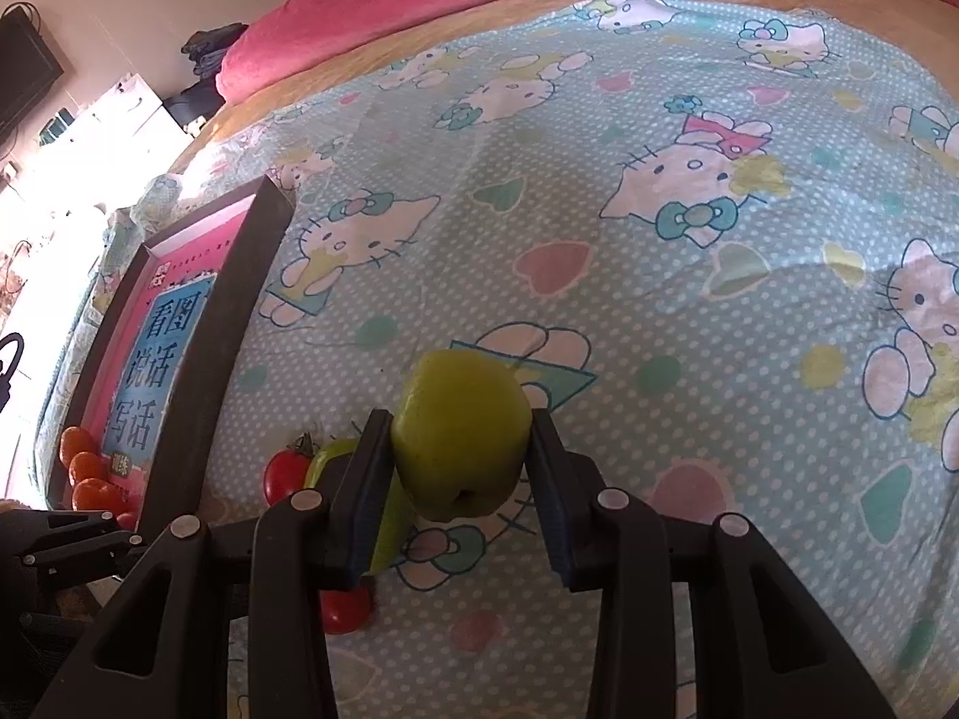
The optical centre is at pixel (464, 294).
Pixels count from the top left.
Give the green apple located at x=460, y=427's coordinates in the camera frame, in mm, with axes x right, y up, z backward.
[0, -28, -100]
